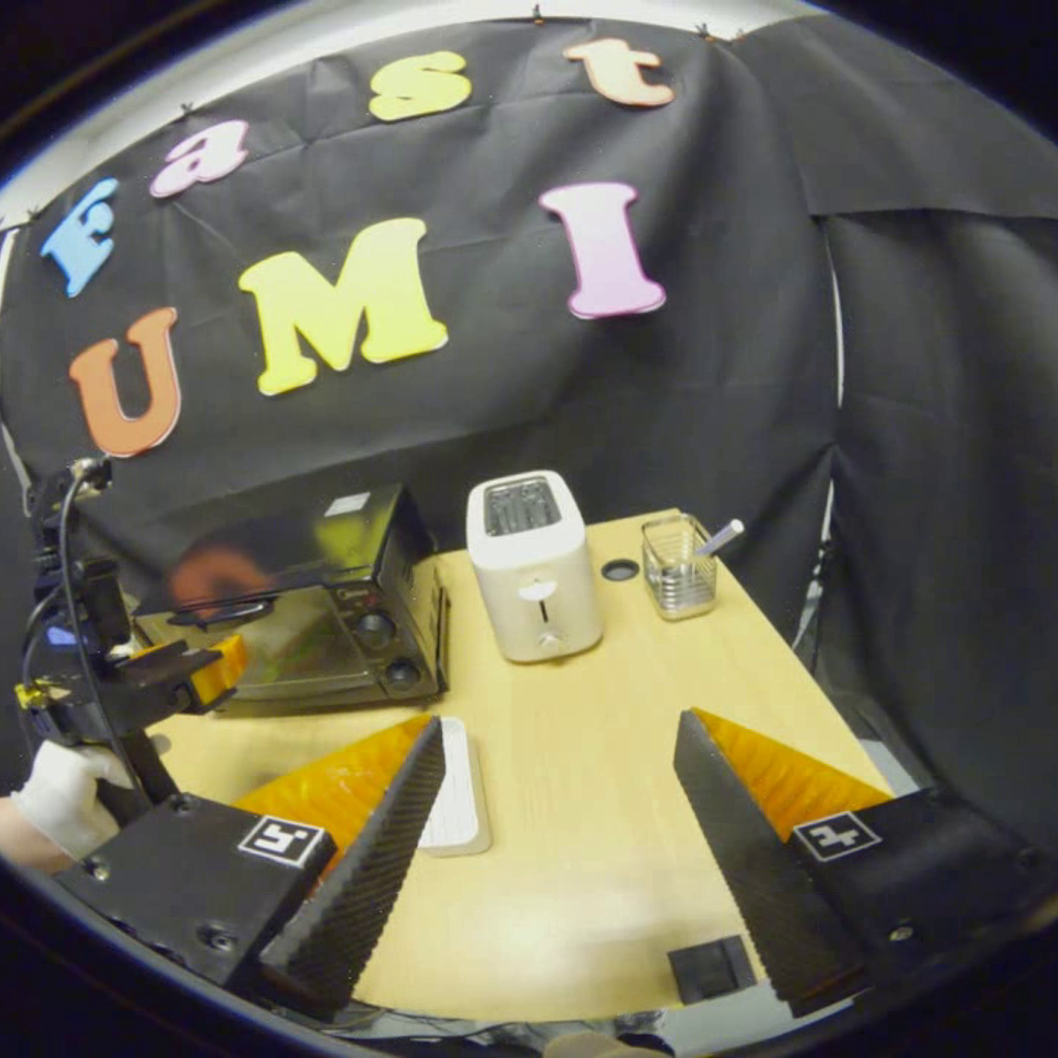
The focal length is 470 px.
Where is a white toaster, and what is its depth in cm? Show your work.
Location: (525, 526)
Endpoints: (477, 577), (588, 555)
Span in the image = sqrt((588 - 477)^2 + (577 - 555)^2) = 113 px
True span ≈ 11.4 cm
Distance from the camera = focal length * true span / span in the image = 470 * 11.4 / 113 = 47.4 cm
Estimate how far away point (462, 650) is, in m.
0.57
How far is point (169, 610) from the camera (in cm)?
39.1
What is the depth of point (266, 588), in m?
0.40
